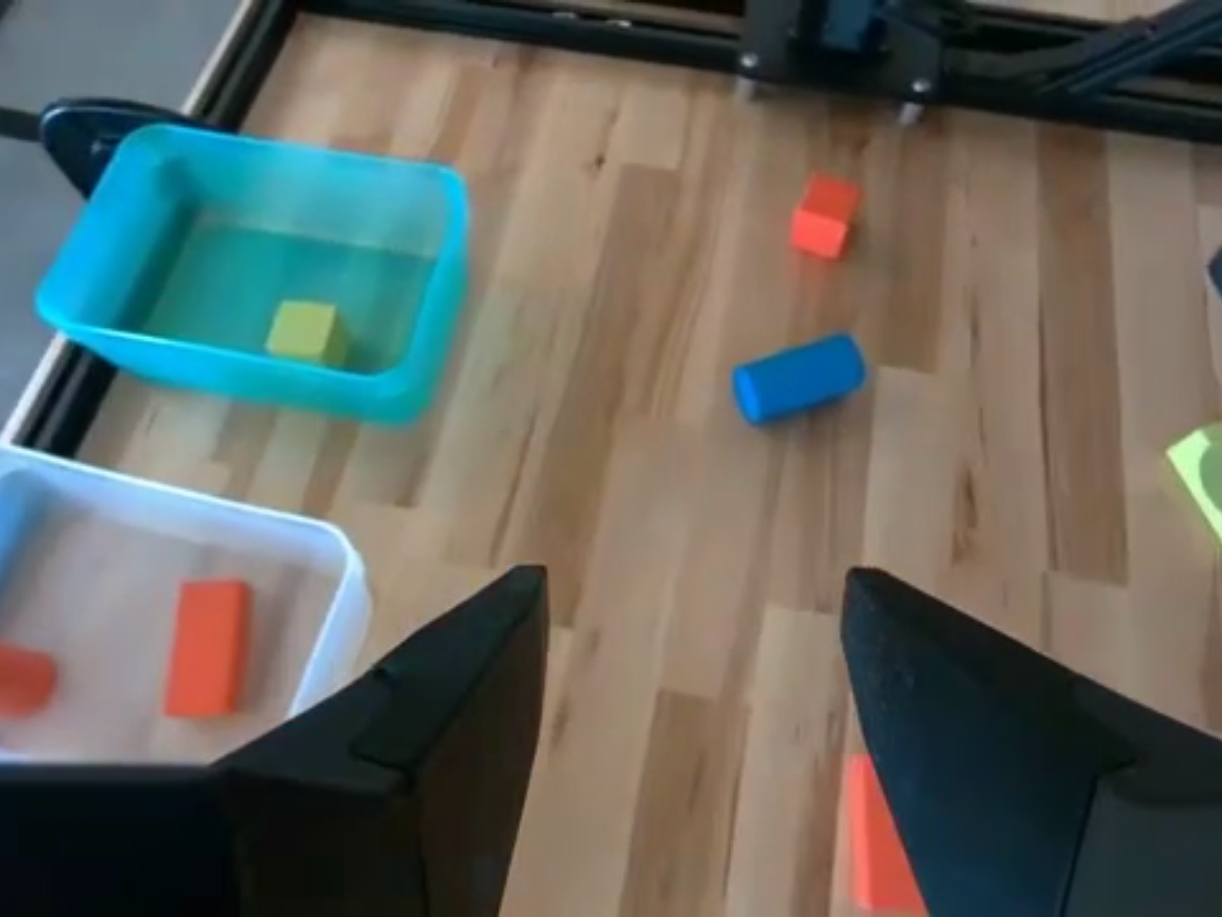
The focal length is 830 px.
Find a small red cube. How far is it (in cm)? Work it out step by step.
Location: (828, 215)
Edges: (813, 253), (834, 177)
Size in the image = √((834 − 813)² + (253 − 177)²) = 79 px
Actual size ≈ 4.3 cm
Depth = focal length × actual size / size in the image = 830 × 4.3 / 79 = 45.2 cm
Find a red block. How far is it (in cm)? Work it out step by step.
Location: (204, 645)
Edges: (201, 715), (218, 579)
Size in the image = √((218 − 201)² + (715 − 579)²) = 137 px
Actual size ≈ 6.0 cm
Depth = focal length × actual size / size in the image = 830 × 6.0 / 137 = 36.4 cm
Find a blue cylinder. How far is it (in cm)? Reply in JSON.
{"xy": [798, 378], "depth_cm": 41.6}
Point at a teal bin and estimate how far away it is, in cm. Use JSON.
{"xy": [413, 207], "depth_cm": 44.4}
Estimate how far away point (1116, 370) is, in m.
0.45
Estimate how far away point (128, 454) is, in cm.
42.3
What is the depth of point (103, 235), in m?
0.41
